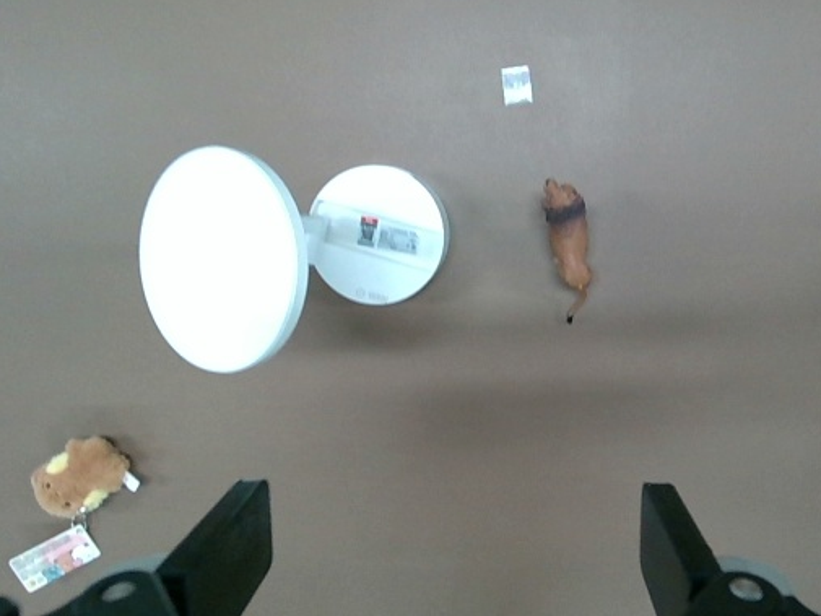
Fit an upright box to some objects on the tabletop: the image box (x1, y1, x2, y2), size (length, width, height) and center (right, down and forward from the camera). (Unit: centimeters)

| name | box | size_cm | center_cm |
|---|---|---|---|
| white round lamp | [140, 146, 449, 372] | [14.3, 11.4, 25.3] | [-6.0, -4.3, 44.5] |
| brown dog figurine | [543, 179, 593, 323] | [11.5, 3.2, 6.4] | [13.1, -4.9, 50.6] |

